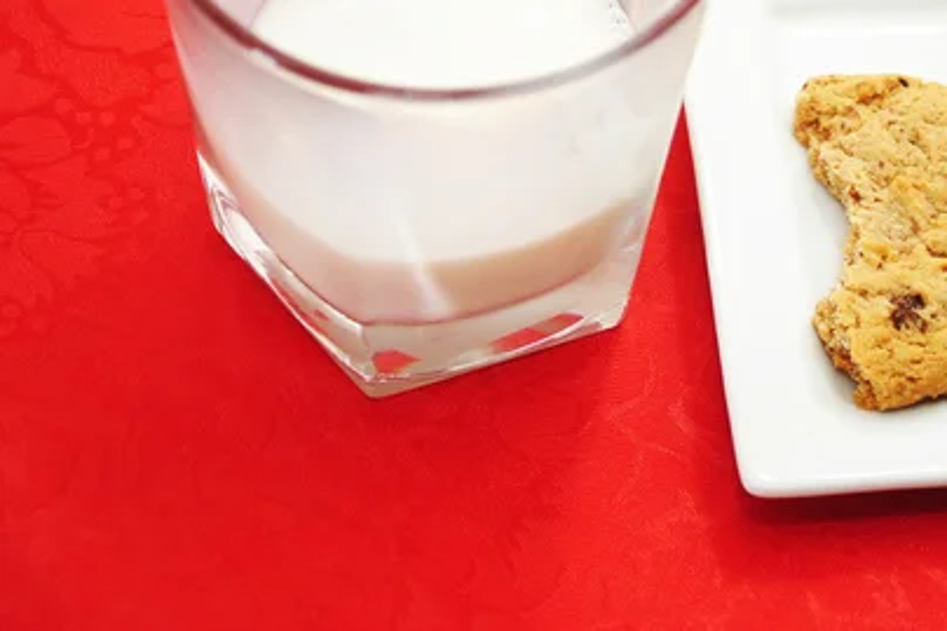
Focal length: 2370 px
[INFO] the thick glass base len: 6.7 centimeters
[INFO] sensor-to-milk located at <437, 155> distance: 34.7 centimeters
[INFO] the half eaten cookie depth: 41.8 centimeters
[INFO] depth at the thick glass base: 39.5 centimeters
